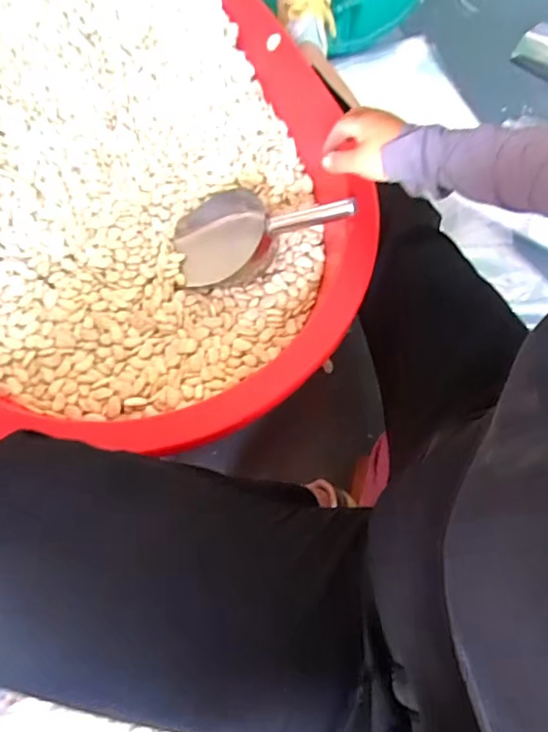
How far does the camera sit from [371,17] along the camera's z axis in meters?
0.970

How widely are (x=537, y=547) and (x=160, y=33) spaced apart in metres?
0.801

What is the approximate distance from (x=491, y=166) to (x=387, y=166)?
0.099 m

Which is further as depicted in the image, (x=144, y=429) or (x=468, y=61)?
(x=468, y=61)

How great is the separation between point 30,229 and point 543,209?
1.944ft

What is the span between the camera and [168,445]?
51.3 cm

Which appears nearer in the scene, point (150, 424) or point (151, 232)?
point (150, 424)

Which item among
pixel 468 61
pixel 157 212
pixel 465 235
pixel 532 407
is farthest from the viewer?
pixel 468 61

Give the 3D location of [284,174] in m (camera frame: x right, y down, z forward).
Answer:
(0.015, -0.264, 0.748)

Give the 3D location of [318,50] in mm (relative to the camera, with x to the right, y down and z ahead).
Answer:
(75, -532, 918)

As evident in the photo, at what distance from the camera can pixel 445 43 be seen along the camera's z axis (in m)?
1.054

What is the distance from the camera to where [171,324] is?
674 millimetres

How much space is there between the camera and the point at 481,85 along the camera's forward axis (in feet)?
3.514

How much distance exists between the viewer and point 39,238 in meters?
0.692

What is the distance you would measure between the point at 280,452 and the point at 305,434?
0.142 feet

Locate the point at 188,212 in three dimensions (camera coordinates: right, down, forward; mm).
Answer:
(-118, -212, 749)

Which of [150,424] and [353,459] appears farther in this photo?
[353,459]

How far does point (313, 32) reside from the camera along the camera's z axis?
0.894 m

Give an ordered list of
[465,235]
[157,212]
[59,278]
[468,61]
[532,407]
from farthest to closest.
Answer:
[468,61] > [465,235] > [157,212] > [59,278] > [532,407]

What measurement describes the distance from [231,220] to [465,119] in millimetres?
676

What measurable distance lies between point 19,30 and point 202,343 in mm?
507

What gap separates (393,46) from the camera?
3.368 feet

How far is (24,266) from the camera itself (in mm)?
669
